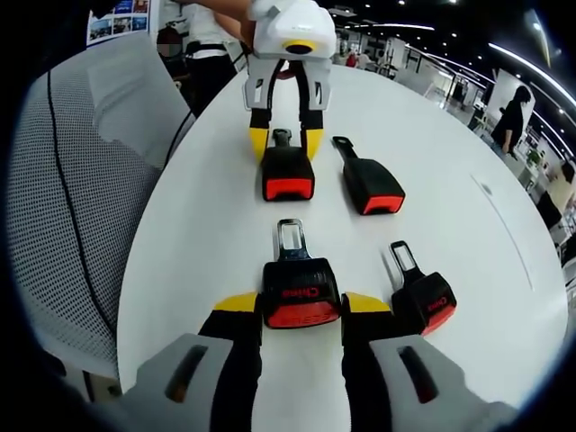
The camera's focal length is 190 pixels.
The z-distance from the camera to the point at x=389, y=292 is 140 mm.
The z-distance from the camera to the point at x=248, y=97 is 172 mm.
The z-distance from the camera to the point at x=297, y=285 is 115 mm.
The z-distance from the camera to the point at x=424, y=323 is 96 mm.
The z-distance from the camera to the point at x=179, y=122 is 297 mm.
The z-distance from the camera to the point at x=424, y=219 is 200 mm.
